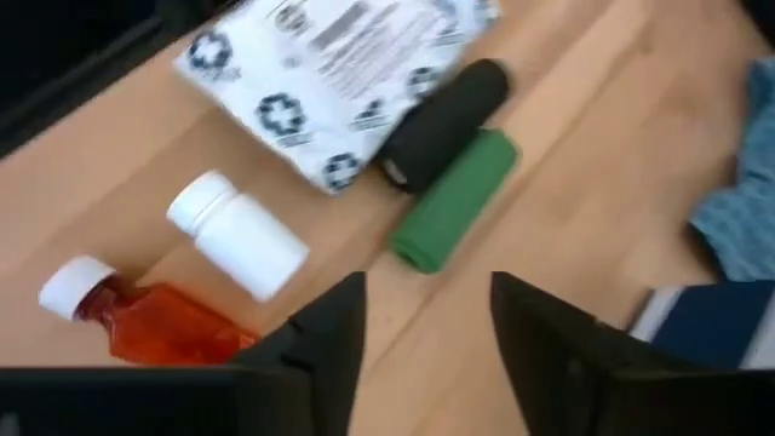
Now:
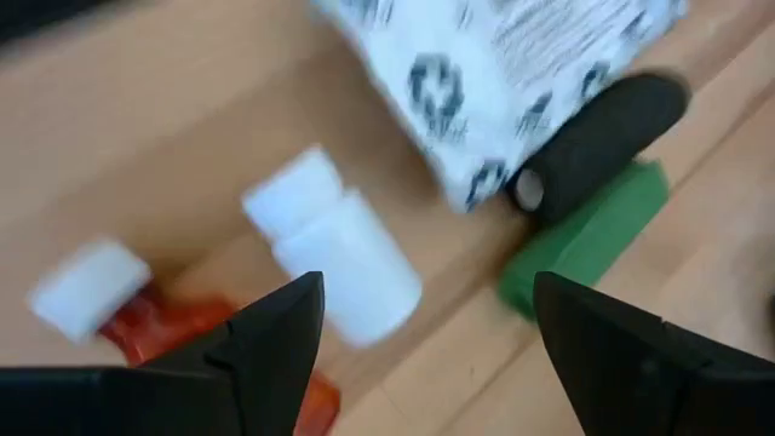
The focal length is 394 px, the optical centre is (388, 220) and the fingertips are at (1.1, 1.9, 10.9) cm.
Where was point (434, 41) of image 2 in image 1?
[272, 85]
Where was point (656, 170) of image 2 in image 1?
[499, 137]
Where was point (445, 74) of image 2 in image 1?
[286, 106]
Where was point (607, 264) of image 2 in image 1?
[470, 219]
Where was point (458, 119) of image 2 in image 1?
[304, 133]
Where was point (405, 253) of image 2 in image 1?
[292, 230]
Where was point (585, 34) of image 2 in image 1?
[400, 51]
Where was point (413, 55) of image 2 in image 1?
[260, 99]
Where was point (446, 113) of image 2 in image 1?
[293, 131]
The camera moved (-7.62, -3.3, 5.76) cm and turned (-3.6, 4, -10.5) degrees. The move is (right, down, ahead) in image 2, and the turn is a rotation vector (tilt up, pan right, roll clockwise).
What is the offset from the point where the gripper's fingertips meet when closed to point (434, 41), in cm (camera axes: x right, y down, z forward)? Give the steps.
Same point in image 1: (272, 85)
Lens distortion: small
With the camera's turn undone = (272, 85) rotated by (3.6, -4, 10.5) degrees = (269, 31)
Shift in x = 269 − 434 = -165 px
Pixels from centre = 269 − 388 = -119 px
Depth = (focal length × move right − pixels from centre × move ahead) ÷ shift = (394 × (-7.62) − (-119) × 5.76) ÷ (-165) = (-3002.28 − (-685.44)) ÷ (-165) = -2316.84 ÷ (-165) = 14.0 cm
Right of the camera = (x − centre x) × depth ÷ focal length = (434 − 388) × 14.0 ÷ 394 = 1.6 cm
Down from the camera = (y − centre y) × depth ÷ focal length = (41 − 220) × 14.0 ÷ 394 = -6.4 cm
Offset = (right, down, depth) − fingertips = (1.6, -6.4, 14.0) − (1.1, 1.9, 10.9) = (0.5, -8.3, 3.1) cm
Would closing now pinch that exact spot? no
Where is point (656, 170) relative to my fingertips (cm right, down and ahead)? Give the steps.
Same point in image 1: (499, 137)
Lens distortion: small
With the camera's turn undone = (499, 137) rotated by (3.6, -4, 10.5) degrees = (487, 132)
Shift in x = 487 − 656 = -169 px
Pixels from centre = 487 − 388 = 99 px
Depth = (focal length × move right − pixels from centre × move ahead) ÷ shift = (394 × (-7.62) − 99 × 5.76) ÷ (-169) = (-3002.28 − 570.24) ÷ (-169) = -3572.52 ÷ (-169) = 21.1 cm
Right of the camera ≈ 14.6 cm
Down from the camera ≈ -2.8 cm
Offset = (right, down, depth) − fingertips = (14.6, -2.8, 21.1) − (1.1, 1.9, 10.9) = (13.5, -4.7, 10.2) cm
Would closing now pinch that exact spot? no
